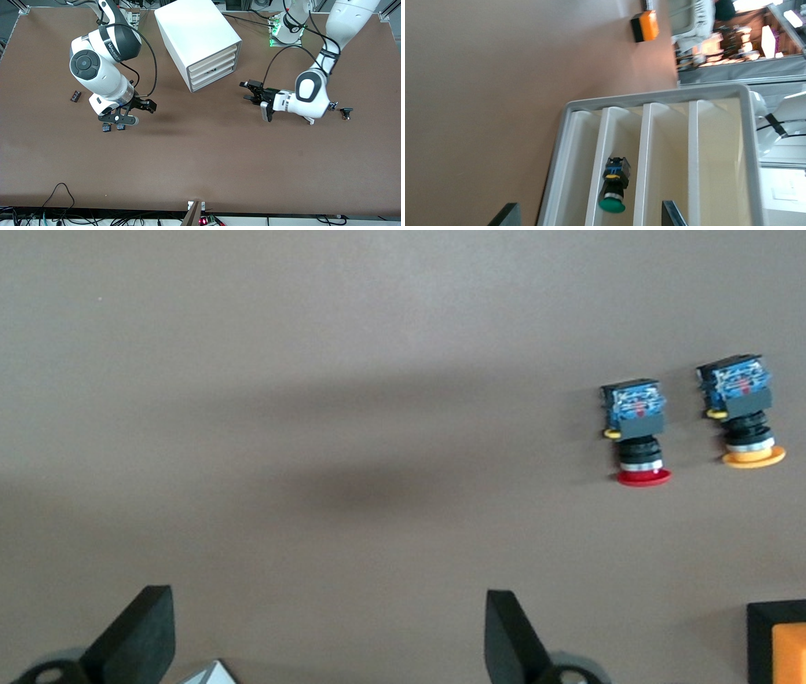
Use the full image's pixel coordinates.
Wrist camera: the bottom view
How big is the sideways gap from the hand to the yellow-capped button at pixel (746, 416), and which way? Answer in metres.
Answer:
0.292 m right.
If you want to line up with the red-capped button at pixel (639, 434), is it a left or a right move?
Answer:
Right.
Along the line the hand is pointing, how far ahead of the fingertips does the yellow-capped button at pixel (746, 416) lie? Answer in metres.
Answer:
About 0.228 m.
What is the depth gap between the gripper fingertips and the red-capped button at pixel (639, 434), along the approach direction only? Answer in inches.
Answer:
About 9.1 in.
